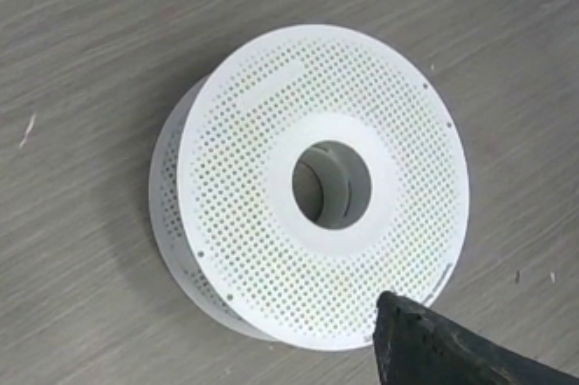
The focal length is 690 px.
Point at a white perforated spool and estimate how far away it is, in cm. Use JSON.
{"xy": [240, 200], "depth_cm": 39.7}
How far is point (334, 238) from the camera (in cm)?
41.5
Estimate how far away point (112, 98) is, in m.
0.45
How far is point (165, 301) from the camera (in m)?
0.45
